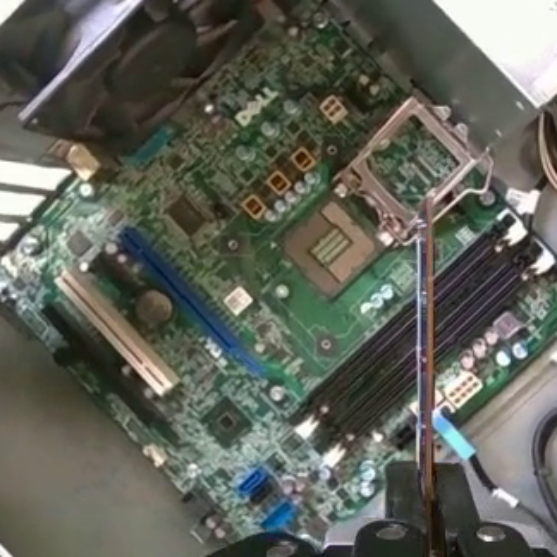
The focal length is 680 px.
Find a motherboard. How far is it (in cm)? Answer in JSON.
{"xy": [222, 284], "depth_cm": 37.5}
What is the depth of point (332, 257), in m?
0.369
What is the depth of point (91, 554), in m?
0.297
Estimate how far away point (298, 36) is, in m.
0.365
